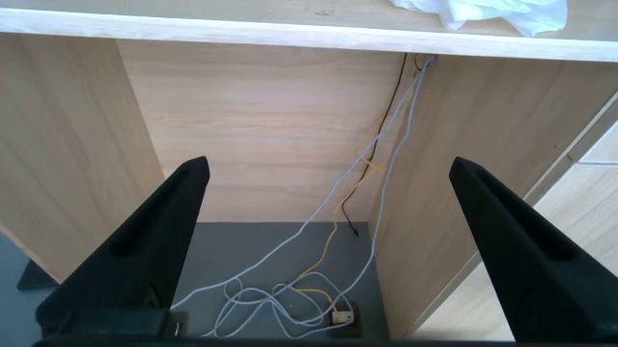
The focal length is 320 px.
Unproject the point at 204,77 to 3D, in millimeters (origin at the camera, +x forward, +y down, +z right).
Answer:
(805, -257, -258)

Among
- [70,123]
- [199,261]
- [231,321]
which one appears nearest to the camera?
[70,123]

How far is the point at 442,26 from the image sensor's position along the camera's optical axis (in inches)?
10.39

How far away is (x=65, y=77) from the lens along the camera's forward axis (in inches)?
22.60

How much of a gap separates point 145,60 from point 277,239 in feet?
2.322

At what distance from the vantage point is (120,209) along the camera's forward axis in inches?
30.16

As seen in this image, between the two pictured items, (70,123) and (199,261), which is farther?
(199,261)

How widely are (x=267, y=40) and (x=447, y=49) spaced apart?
147mm

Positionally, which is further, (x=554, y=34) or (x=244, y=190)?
(x=244, y=190)

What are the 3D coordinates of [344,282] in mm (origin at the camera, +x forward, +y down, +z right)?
(1098, 342, 120)

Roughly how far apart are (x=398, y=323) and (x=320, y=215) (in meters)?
0.444

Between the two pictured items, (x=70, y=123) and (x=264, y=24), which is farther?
(x=70, y=123)

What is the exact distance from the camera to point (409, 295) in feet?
2.862

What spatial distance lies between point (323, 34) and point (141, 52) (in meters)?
0.666

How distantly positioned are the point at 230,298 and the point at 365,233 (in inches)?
20.63

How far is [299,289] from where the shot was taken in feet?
3.535

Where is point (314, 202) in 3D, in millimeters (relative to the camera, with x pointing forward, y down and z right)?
(1167, 78, 21)

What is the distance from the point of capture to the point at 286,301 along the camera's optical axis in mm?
1054

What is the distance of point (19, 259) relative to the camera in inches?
41.54

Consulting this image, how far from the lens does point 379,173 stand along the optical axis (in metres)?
1.051

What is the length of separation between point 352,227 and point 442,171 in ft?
1.862

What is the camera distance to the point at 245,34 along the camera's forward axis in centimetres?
25.2

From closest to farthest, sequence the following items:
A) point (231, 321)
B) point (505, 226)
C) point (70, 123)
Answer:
point (505, 226) < point (70, 123) < point (231, 321)
